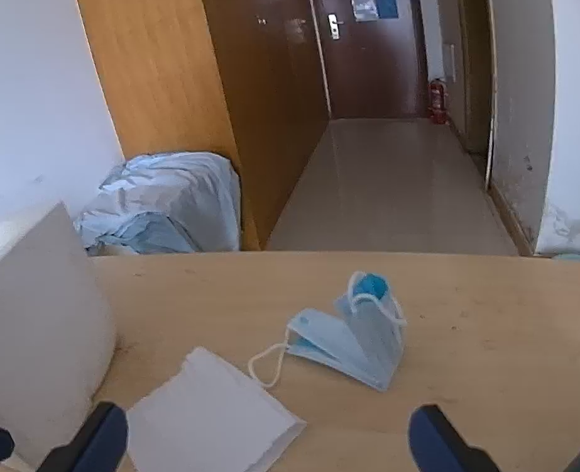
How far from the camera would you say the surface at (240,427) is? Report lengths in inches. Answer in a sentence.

From where the picture was taken, the surface at (240,427) is about 9.6in away.

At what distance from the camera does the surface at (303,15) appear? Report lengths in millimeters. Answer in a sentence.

The camera sees the surface at (303,15) at a depth of 2987mm.

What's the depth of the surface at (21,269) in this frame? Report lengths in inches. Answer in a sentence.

The surface at (21,269) is at a depth of 9.0in.

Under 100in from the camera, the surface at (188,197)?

Yes.

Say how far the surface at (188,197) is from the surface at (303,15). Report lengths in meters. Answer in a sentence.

The surface at (188,197) and the surface at (303,15) are 2.472m apart.

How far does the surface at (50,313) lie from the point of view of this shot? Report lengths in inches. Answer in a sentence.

The surface at (50,313) is at a depth of 10.0in.

